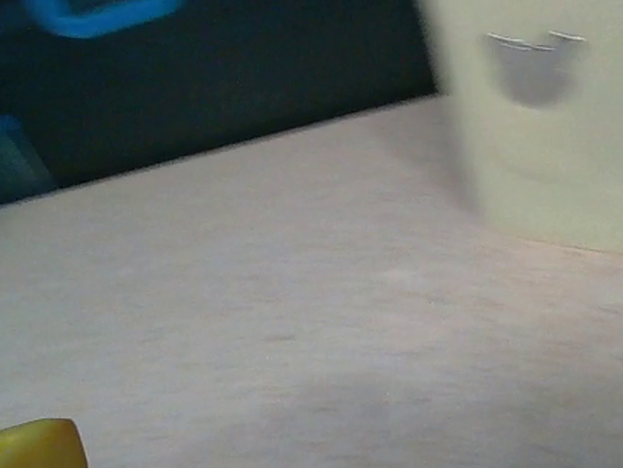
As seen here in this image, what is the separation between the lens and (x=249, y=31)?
55.2 cm

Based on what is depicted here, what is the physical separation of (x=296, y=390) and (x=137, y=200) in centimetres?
32.3

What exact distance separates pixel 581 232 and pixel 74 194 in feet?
1.694

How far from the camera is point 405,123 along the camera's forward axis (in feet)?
1.721

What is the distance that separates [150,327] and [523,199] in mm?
265

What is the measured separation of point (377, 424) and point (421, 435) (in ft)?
0.079

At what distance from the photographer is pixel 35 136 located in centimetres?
63.7

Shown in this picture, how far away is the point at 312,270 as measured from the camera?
40.0 centimetres

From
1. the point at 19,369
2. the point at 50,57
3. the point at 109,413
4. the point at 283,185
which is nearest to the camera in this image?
the point at 109,413

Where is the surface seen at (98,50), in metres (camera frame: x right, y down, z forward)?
(-0.209, -0.180, 0.575)

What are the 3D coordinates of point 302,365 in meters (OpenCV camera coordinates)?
(-0.005, 0.077, 0.335)

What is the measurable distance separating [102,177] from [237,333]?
1.204ft

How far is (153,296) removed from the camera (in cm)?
43.8

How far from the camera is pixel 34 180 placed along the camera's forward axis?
67.0 cm

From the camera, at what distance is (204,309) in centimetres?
40.5

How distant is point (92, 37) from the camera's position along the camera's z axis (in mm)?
568

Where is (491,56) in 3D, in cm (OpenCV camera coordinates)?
(8.9, -8.8, 27.7)

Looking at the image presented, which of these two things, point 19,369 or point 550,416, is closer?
point 550,416

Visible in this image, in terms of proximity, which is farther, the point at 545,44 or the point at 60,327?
the point at 60,327

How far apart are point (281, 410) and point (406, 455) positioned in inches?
3.05

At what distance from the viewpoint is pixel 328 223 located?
439 mm

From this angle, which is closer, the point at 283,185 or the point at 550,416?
the point at 550,416

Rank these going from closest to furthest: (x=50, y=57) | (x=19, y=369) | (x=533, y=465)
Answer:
(x=533, y=465)
(x=19, y=369)
(x=50, y=57)
